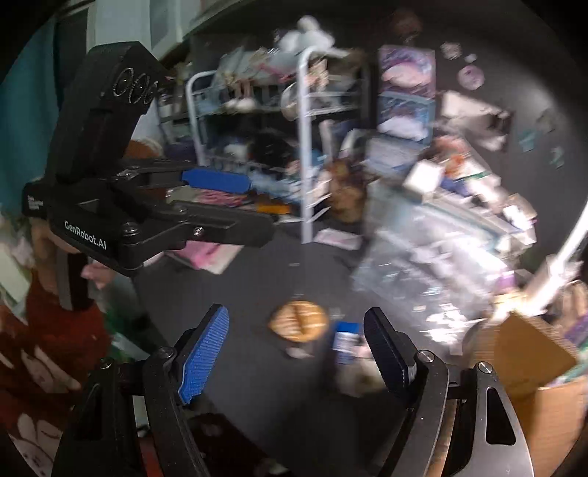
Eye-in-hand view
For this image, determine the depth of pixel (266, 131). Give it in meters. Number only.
0.405
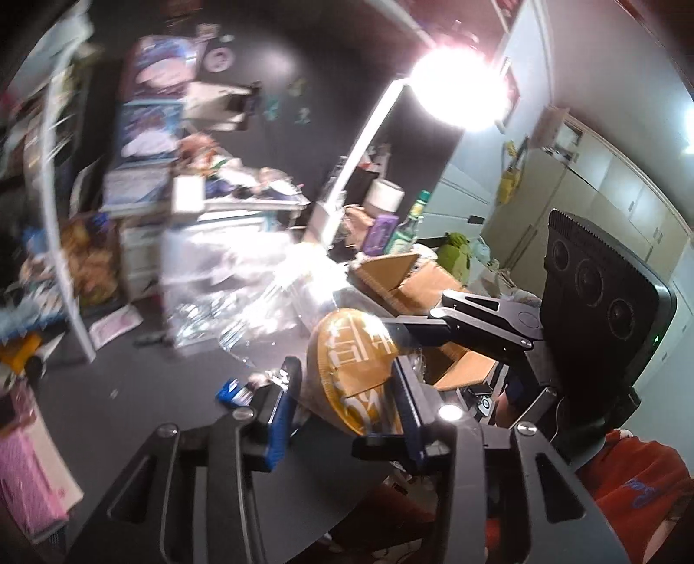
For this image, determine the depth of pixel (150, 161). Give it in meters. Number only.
0.244
